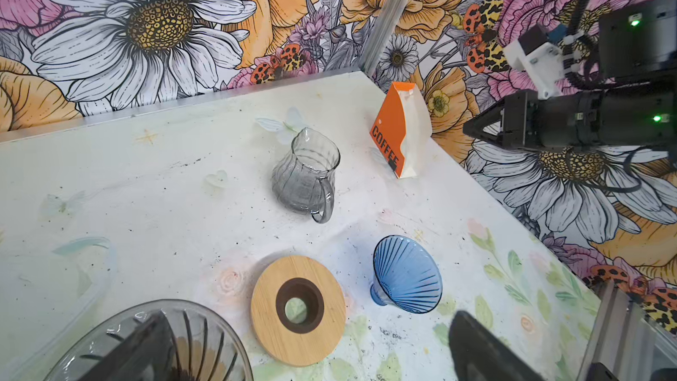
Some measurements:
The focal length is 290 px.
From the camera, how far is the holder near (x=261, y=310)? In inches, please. 13.3 in.
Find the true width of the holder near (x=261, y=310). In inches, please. 4.6 in.
